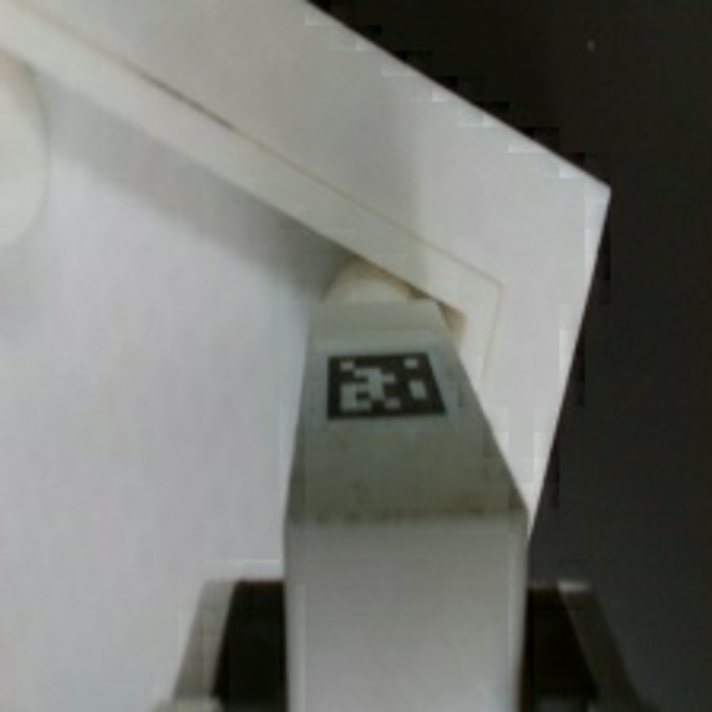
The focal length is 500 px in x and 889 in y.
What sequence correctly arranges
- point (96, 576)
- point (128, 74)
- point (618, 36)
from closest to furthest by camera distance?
point (128, 74), point (618, 36), point (96, 576)

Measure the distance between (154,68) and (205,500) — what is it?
7.8 centimetres

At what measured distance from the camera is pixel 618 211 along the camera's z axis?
0.15 m

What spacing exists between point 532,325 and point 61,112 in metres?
0.13

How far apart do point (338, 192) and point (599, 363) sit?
0.296ft

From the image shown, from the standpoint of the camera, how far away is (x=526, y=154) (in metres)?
0.12

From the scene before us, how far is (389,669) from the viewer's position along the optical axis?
0.207 feet

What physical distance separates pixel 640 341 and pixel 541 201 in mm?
58

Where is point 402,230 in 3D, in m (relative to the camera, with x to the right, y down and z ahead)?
(0.010, -0.017, 0.123)

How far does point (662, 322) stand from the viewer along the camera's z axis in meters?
0.16

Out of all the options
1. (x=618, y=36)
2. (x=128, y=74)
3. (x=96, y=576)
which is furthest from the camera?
(x=96, y=576)

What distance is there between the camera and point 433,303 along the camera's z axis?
126 mm

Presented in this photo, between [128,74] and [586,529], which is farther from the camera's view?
[586,529]

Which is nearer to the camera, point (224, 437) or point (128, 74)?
point (128, 74)

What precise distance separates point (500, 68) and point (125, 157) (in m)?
0.11

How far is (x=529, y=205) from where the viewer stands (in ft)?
0.40

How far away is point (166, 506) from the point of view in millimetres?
162

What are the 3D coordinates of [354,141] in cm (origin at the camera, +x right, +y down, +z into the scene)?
(-0.2, -2.8, 12.0)

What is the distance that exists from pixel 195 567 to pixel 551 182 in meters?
0.13

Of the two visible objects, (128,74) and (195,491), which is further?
(195,491)

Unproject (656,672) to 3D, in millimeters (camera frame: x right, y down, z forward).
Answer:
(102, 63, 174)

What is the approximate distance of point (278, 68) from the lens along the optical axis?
11.8 centimetres

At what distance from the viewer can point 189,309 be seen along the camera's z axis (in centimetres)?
15.3
